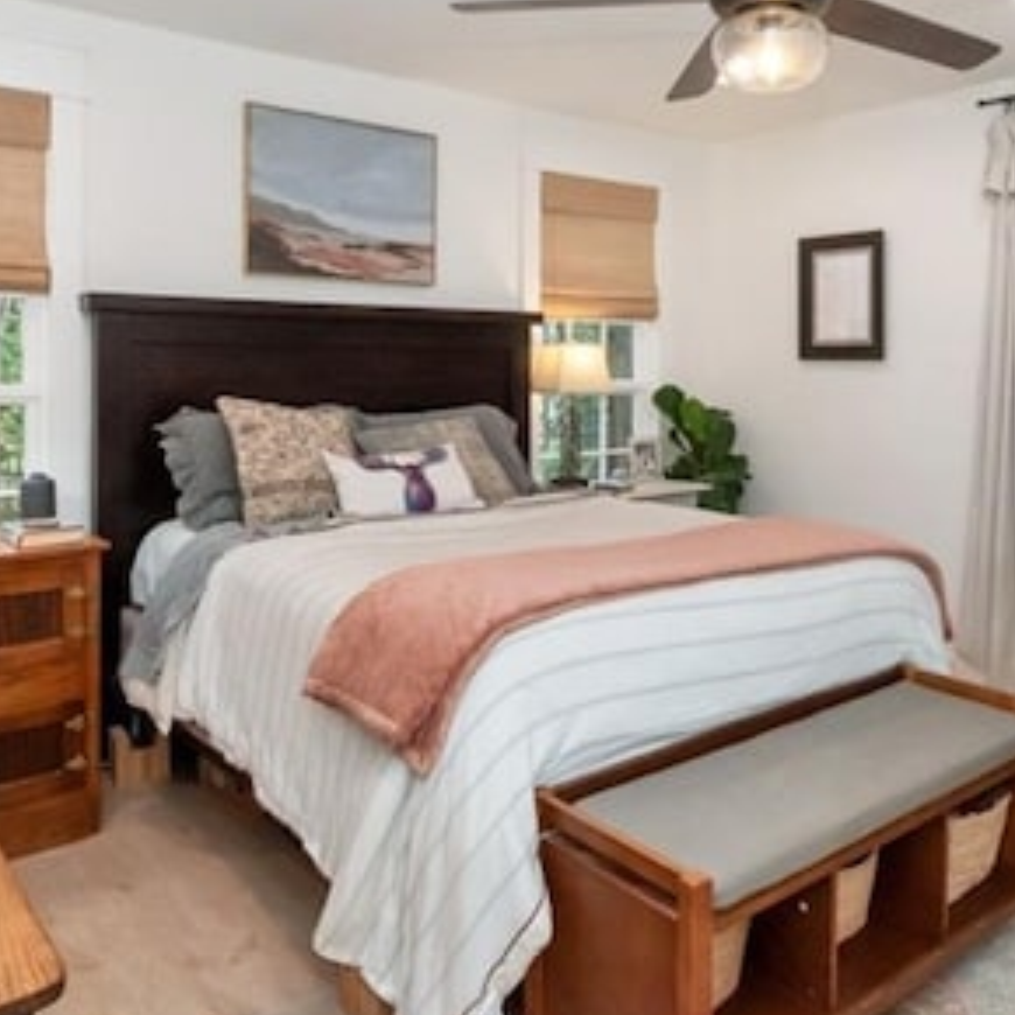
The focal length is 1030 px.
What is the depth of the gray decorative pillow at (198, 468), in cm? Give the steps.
Endpoints: (185, 407), (213, 527)
Actual size ~ 39.6 cm
Size in the image = sqrt((213 - 185)**2 + (527 - 407)**2) = 123 px
Depth = focal length * actual size / size in the image = 1030 * 39.6 / 123 = 331.6 cm
